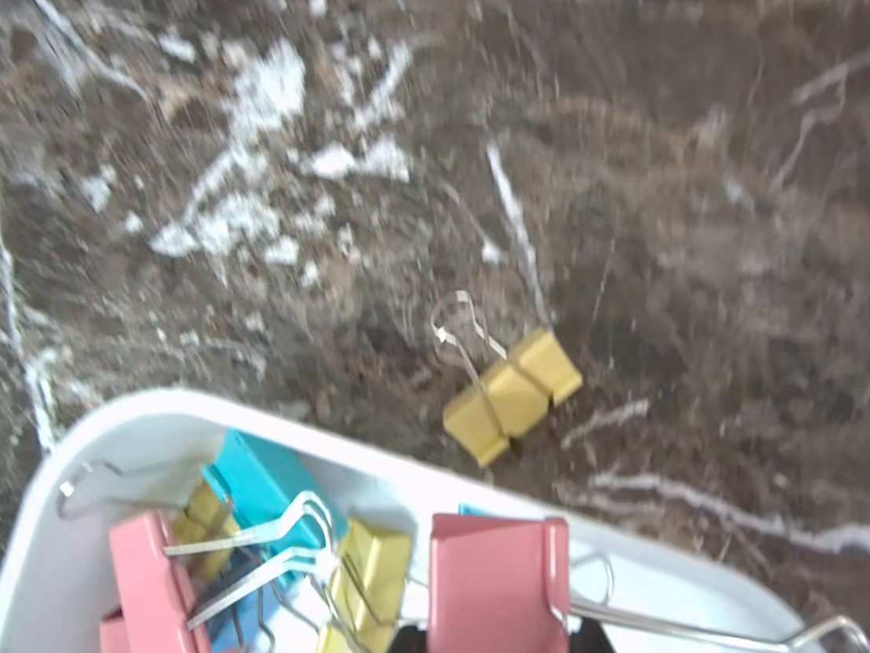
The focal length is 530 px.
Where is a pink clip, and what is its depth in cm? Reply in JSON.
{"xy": [168, 649], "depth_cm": 17.4}
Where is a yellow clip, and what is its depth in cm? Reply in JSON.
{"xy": [373, 550], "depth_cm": 19.0}
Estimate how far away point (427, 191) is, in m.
0.223
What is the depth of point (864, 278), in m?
0.201
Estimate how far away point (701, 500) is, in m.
0.201
